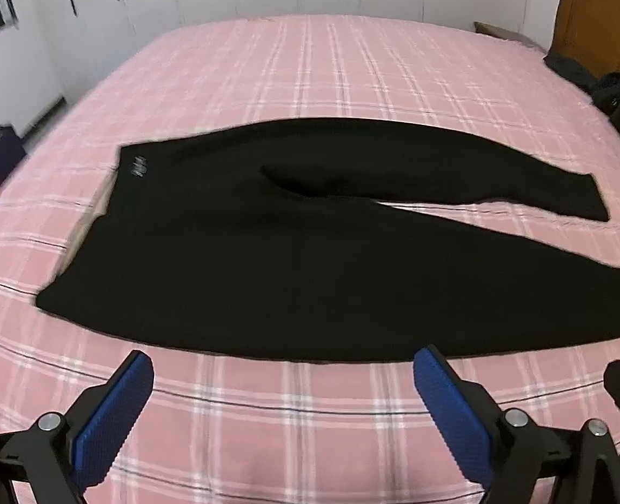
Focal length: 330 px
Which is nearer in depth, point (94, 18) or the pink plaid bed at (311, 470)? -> The pink plaid bed at (311, 470)
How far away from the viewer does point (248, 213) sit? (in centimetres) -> 39.4 cm
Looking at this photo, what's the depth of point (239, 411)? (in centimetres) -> 27.4 cm
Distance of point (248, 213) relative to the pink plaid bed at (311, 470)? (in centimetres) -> 29.0 cm
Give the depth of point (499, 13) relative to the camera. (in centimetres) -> 162.7 cm
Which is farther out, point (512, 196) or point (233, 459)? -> Point (512, 196)
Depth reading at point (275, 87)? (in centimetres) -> 67.1 cm
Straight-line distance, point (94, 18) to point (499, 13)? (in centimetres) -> 293.8 cm
